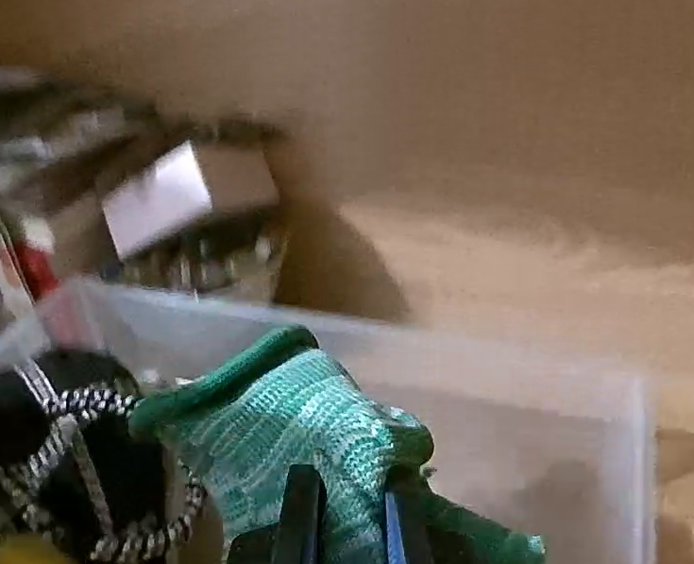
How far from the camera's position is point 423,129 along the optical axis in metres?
0.29

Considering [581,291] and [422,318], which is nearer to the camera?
[581,291]

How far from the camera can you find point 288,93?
12.24 inches

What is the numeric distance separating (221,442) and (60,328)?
0.16 m

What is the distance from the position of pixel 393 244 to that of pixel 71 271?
0.601 feet

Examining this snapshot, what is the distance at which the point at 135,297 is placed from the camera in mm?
245

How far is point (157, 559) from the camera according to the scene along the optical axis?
0.15 meters

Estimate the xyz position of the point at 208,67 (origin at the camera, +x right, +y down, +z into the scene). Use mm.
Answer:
(-80, -127, 320)

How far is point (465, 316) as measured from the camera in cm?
33.7

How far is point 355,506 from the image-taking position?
0.11m

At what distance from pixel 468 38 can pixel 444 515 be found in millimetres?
225

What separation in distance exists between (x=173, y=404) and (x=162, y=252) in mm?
176

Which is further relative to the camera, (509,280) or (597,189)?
(509,280)

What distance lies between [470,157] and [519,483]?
162 mm

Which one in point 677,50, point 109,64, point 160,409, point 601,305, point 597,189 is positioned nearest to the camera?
point 160,409

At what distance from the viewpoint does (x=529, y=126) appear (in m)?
0.27

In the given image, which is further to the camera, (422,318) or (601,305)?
(422,318)

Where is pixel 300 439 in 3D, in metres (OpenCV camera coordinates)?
(-0.010, 0.034, 0.123)

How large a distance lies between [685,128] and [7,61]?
445 millimetres

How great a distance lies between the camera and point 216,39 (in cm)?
30.9

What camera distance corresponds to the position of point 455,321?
1.117ft

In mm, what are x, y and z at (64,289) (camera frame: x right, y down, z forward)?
(-133, 1, 253)

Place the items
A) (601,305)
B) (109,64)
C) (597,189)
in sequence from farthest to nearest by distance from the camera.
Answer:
(109,64), (601,305), (597,189)
